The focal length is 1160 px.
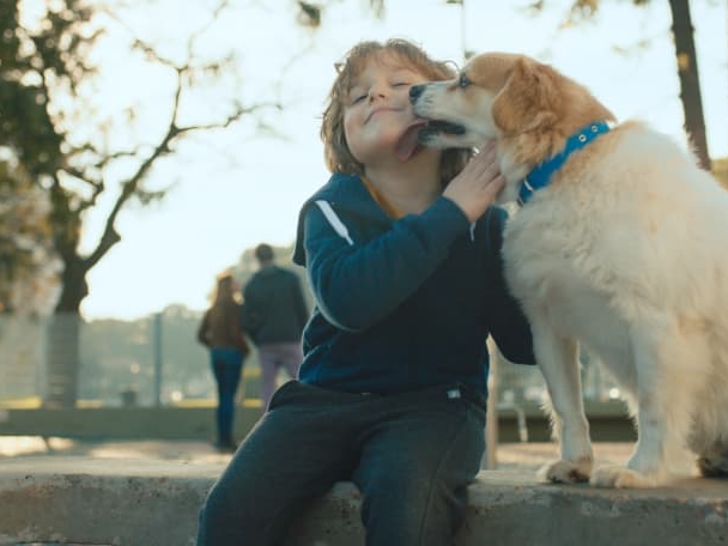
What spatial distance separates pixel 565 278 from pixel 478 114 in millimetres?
702

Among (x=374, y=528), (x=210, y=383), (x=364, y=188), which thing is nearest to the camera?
(x=374, y=528)

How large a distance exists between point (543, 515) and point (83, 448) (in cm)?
1209

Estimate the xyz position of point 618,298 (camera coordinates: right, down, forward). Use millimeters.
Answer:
(742, 75, 3349)

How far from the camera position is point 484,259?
382 cm

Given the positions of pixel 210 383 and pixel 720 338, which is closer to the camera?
pixel 720 338

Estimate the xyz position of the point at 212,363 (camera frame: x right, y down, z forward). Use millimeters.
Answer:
(-1729, 1033, 13288)

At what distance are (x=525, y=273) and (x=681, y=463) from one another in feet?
2.45

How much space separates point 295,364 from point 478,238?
29.0 feet

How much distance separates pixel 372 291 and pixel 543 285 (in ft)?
1.89

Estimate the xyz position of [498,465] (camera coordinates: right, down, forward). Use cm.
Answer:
(120, 171, 1028)

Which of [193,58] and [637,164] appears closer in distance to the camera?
[637,164]

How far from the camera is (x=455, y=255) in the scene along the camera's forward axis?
3718 mm

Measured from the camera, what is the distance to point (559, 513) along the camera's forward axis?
3351 millimetres

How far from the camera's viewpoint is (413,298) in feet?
11.8

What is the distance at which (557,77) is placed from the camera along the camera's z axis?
12.1 ft

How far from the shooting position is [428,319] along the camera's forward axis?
141 inches

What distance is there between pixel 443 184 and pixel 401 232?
72 centimetres

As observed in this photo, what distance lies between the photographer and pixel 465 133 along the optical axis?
12.7 feet

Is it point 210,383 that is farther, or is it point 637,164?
point 210,383

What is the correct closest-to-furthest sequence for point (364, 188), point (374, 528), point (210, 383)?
point (374, 528), point (364, 188), point (210, 383)

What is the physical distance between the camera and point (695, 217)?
343 centimetres

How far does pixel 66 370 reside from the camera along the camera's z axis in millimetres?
18695
